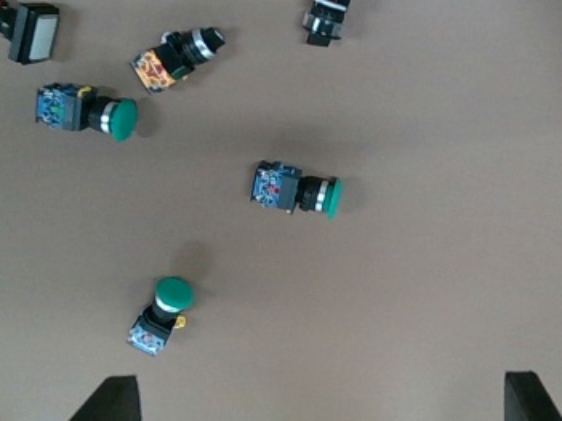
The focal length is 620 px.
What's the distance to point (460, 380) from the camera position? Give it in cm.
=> 65.6 cm
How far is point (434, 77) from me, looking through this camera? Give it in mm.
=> 530 mm
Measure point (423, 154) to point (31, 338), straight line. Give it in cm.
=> 45.8 cm
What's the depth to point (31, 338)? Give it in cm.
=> 70.6 cm
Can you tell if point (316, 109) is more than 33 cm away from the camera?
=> yes
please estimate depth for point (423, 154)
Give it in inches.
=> 22.1 in
